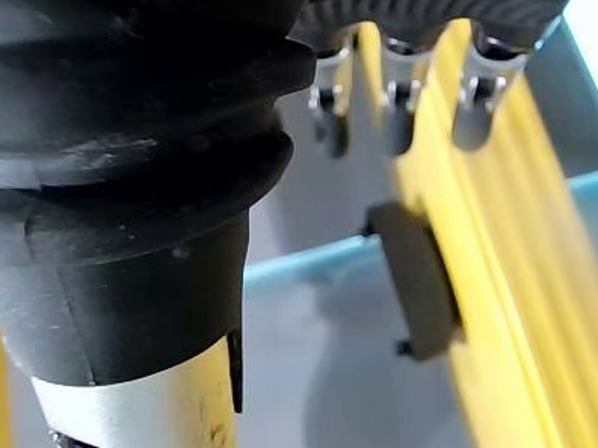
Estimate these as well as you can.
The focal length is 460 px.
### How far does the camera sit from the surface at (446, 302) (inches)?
Approximately 15.4 inches.

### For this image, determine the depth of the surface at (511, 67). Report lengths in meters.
Around 0.127 meters.

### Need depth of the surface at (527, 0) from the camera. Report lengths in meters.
Maybe 0.089 meters.

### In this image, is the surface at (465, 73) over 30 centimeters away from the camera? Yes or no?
no

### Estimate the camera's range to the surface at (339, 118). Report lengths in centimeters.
The depth is 16.3 centimeters.

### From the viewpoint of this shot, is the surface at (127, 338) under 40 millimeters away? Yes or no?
no

